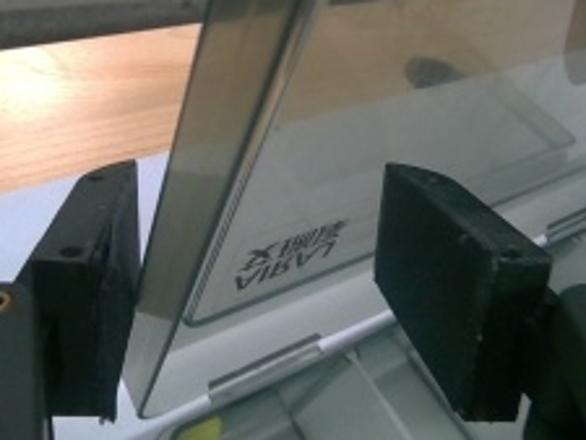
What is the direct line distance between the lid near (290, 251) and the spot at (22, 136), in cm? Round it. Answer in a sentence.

I'd say 16cm.

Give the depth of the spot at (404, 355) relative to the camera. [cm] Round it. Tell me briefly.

Approximately 19cm.

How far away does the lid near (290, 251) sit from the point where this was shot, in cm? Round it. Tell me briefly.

Around 11cm.

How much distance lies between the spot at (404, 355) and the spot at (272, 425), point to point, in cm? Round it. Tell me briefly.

About 5cm apart.

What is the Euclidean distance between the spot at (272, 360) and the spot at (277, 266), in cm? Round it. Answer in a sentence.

The distance is about 3cm.

